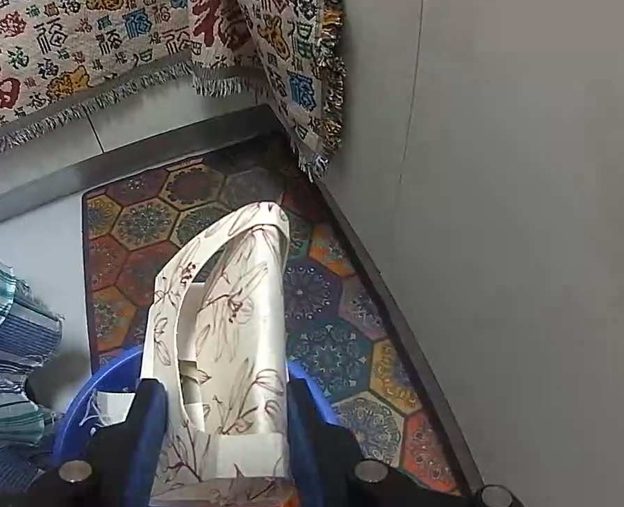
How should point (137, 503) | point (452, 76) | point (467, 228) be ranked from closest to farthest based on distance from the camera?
1. point (137, 503)
2. point (452, 76)
3. point (467, 228)

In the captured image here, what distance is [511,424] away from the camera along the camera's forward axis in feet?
1.488

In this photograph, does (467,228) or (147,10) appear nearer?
(467,228)

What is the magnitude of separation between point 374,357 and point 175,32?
24.81 inches

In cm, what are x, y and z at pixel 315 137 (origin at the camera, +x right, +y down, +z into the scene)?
(0.9, -15.3, 55.5)

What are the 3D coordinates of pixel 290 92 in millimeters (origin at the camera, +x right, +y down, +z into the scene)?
(-22, -218, 548)

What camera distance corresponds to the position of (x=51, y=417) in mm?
401

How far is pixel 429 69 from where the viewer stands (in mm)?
401

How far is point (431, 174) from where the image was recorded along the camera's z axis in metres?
0.475

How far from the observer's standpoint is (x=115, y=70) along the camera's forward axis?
0.636 metres

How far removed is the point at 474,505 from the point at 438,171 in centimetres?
43.1

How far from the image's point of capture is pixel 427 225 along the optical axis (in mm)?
518

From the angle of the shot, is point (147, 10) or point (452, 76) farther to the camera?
point (147, 10)

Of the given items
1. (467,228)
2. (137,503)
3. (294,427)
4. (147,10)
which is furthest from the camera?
(147,10)

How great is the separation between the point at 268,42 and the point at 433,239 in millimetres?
333

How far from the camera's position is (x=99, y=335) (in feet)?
2.046

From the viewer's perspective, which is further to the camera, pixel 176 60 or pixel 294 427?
pixel 176 60

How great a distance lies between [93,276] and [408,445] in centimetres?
60.2

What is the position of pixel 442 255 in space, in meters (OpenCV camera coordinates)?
(0.162, 0.001, 0.510)

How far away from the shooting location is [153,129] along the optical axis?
0.776m

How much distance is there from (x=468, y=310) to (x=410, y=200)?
15.3 centimetres

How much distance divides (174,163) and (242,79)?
0.950 feet

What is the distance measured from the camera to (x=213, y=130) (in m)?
0.847
